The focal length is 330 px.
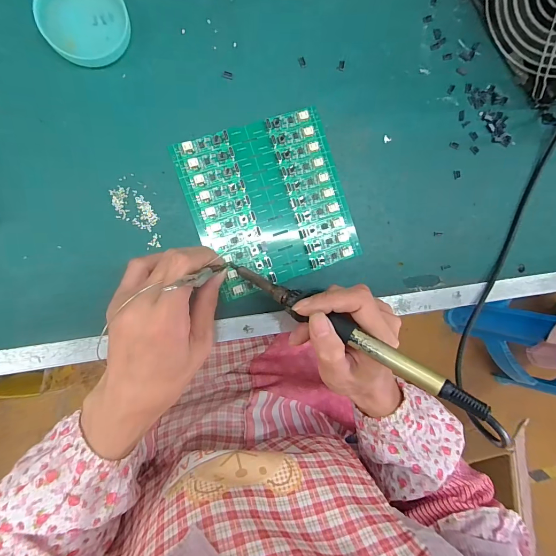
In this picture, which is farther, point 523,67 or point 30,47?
point 523,67

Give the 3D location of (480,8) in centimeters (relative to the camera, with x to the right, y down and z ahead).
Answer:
(19.2, -25.6, 31.6)

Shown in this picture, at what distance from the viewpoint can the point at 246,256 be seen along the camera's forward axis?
0.293m

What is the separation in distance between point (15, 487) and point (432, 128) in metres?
0.444

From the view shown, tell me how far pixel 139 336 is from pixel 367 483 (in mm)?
220

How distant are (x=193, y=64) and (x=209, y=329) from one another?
0.726 feet

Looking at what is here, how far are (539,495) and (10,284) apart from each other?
1.939m

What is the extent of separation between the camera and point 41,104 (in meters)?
0.261

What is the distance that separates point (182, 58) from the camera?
0.278 metres

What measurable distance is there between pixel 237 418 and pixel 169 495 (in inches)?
4.55

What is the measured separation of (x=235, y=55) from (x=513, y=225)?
1.020 feet

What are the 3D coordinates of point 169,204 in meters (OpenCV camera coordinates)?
(-0.092, -0.062, 0.281)

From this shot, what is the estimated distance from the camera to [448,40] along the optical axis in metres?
0.317

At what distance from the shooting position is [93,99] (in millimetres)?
268

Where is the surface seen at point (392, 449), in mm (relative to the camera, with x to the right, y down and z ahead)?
(103, 155, 300)

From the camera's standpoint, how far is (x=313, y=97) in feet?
0.979

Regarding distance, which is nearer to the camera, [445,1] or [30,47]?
[30,47]

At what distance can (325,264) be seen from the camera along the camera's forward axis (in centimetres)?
30.6

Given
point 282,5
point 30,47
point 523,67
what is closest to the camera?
point 30,47

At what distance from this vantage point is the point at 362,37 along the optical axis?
0.306 m

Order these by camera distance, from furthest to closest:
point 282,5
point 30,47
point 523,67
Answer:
point 523,67 → point 282,5 → point 30,47

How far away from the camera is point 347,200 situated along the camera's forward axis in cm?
30.8

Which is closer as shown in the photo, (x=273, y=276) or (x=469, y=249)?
(x=273, y=276)
